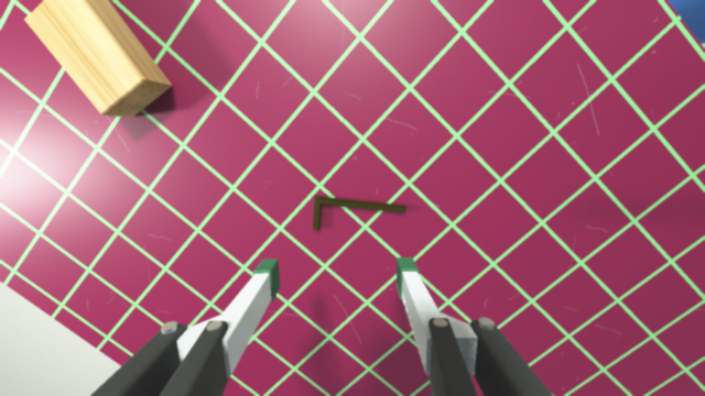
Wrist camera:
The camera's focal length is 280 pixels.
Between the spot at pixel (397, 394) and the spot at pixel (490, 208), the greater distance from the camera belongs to the spot at pixel (397, 394).
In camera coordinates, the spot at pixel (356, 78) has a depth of 21.9 cm.
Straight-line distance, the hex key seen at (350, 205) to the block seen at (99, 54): 20.6 cm.
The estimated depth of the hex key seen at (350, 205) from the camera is 23.7 cm.
